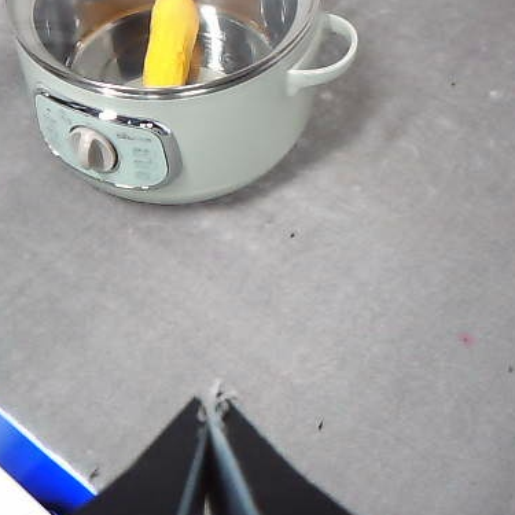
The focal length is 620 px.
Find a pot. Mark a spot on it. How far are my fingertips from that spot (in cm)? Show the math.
Where the fingertips would meet: pixel (215, 411), depth ≈ 13.4 cm
Pot: pixel (194, 142), depth ≈ 46.1 cm
Forward = object depth - fingertip depth = 46.1 - 13.4 = 32.7 cm
Right of the fingertips ≈ -1.6 cm
Down from the fingertips ≈ -13.8 cm
Distance = √(forward² + right² + down²) = √(32.7² + (-1.6)² + (-13.8)²) = 35.5 cm
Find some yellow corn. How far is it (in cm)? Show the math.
Location: (172, 26)
Edges: (150, 37), (194, 43)
Span in the image = √((194 - 150)² + (43 - 37)²) = 44 px
True span ≈ 3.9 cm
Depth = focal length × true span / span in the image = 620 × 3.9 / 44 = 55.0 cm
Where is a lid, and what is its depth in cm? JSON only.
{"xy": [81, 15], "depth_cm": 55.1}
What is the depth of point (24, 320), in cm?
48.7
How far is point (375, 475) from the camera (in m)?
0.424
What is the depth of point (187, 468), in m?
0.097
